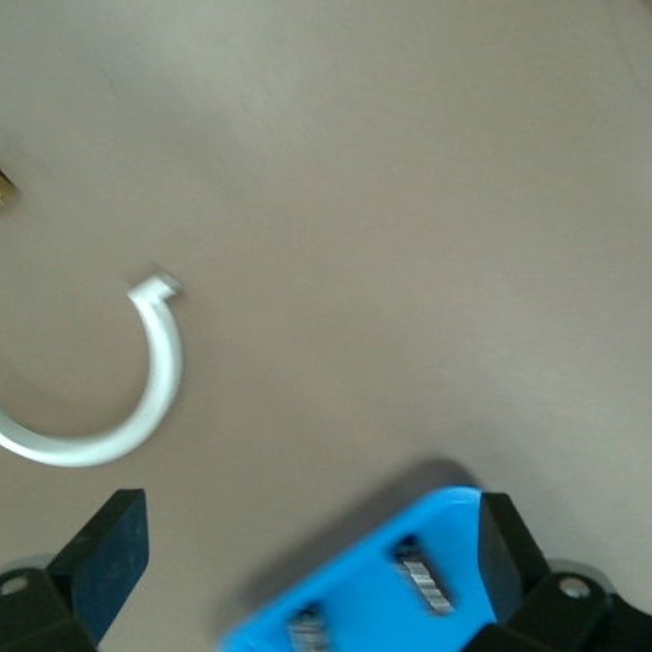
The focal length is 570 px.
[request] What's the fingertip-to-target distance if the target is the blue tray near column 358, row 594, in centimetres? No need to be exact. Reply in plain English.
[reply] It's 36 centimetres.
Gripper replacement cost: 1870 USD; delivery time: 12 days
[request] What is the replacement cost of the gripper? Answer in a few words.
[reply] 1870 USD
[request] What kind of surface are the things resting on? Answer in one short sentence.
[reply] They are on a plain, smooth, greyish-beige surface.
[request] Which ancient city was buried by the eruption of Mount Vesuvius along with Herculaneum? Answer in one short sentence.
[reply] Pompeii was buried along with Herculaneum in AD 79.
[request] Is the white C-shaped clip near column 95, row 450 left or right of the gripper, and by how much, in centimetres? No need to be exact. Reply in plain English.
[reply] About 18 centimetres left, I think.
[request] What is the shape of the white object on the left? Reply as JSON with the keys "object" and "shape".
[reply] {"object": "white object on the left", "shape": "curved arc"}
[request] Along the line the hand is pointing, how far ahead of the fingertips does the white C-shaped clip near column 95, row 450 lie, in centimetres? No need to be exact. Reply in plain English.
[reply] About 25 centimetres.
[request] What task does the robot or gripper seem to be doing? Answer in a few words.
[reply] Gripping or moving a blue object
